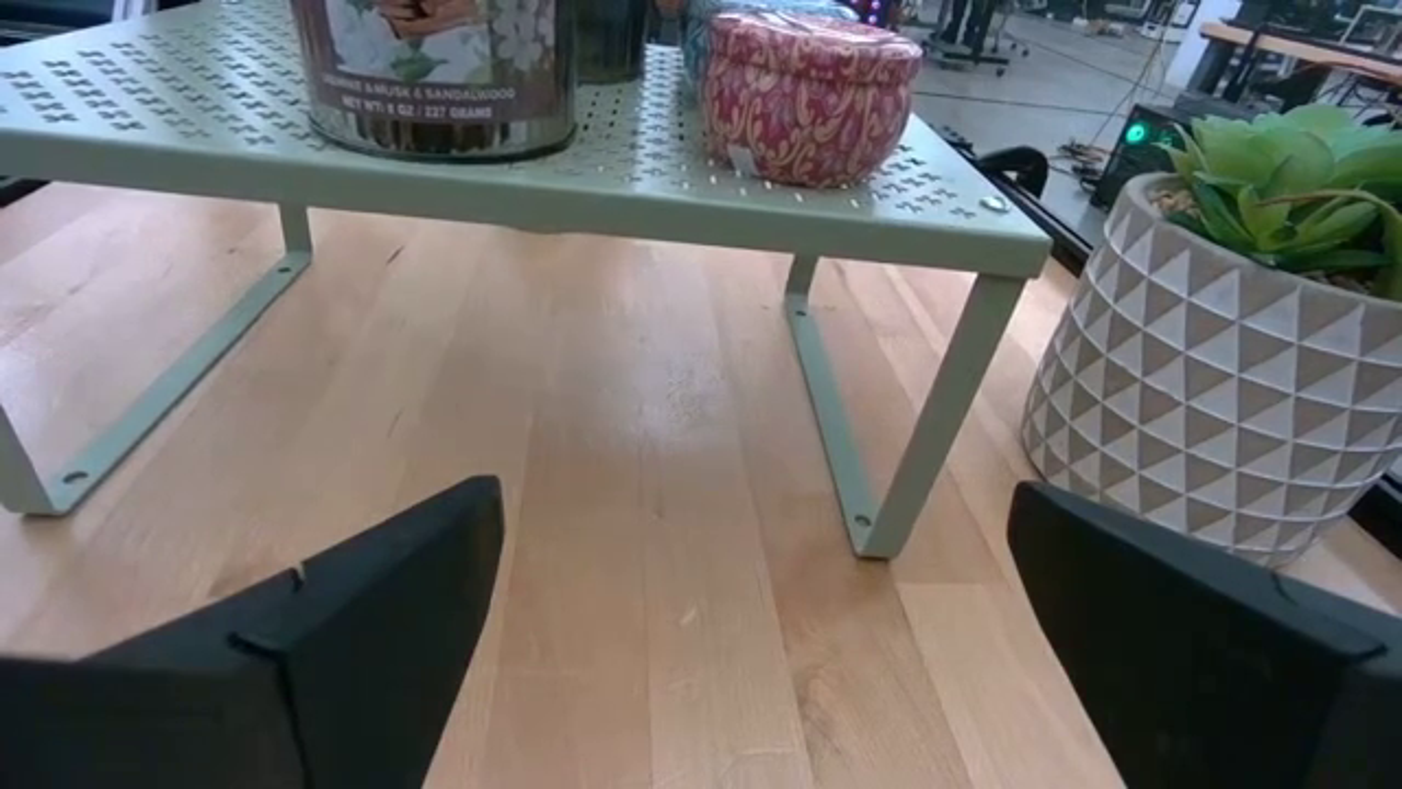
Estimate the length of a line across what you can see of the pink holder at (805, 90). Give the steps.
Real size ≈ 5.8 cm
Edges: (704, 83), (907, 117)
Size in the image = sqrt((907 - 704)^2 + (117 - 83)^2) = 206 px
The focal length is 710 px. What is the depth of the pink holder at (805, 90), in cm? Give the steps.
Depth = focal length * real size / size in the image = 710 * 5.8 / 206 = 20.0 cm
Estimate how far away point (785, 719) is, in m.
0.214
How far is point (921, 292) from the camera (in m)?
0.475
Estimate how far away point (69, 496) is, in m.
0.243
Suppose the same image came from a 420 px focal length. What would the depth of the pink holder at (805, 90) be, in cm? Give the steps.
Depth = focal length * real size / size in the image = 420 * 5.8 / 206 = 11.8 cm
